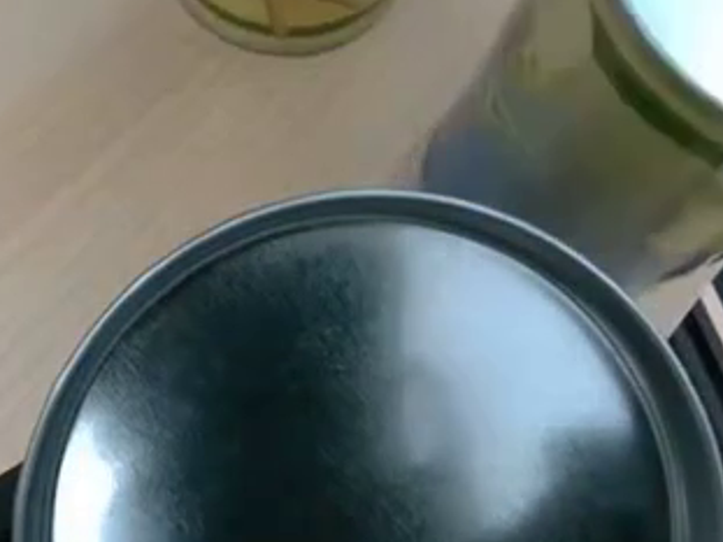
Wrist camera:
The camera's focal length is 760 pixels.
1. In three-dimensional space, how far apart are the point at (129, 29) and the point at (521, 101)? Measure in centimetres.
About 11.5cm.
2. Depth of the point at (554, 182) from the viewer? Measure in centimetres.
I'd say 13.7cm.
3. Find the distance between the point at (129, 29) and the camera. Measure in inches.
7.9in, roughly.
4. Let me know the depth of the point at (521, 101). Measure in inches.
Roughly 5.4in from the viewpoint.
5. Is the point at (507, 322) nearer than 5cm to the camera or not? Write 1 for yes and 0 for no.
0
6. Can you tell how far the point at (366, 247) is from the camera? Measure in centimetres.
Depth: 7.7cm.
